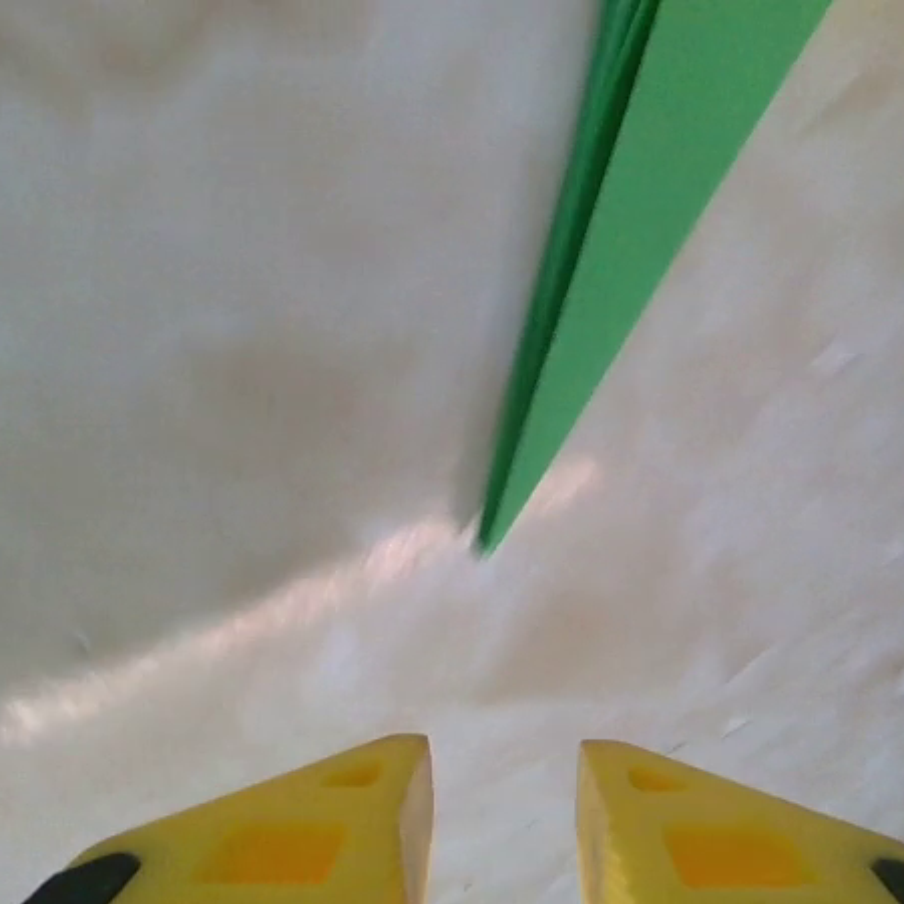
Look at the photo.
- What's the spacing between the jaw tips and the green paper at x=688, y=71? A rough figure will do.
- 11 centimetres
